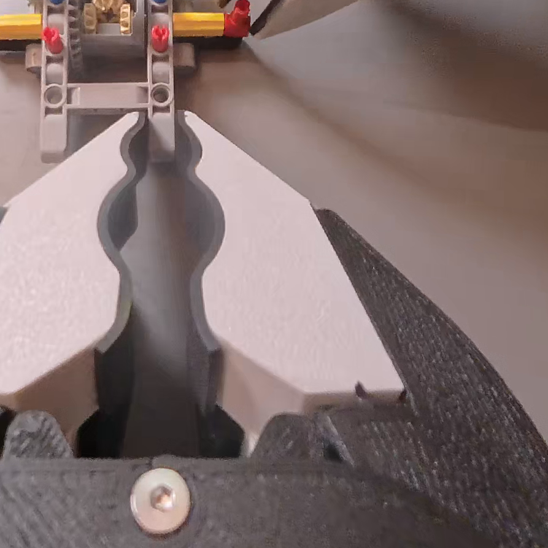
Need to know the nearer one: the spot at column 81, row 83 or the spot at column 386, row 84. the spot at column 81, row 83
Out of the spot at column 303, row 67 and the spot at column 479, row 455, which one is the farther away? the spot at column 303, row 67
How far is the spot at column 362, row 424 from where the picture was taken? around 7 cm
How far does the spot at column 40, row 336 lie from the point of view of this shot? around 7 cm
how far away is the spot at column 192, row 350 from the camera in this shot around 14 cm
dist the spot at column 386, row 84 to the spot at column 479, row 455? around 13 cm
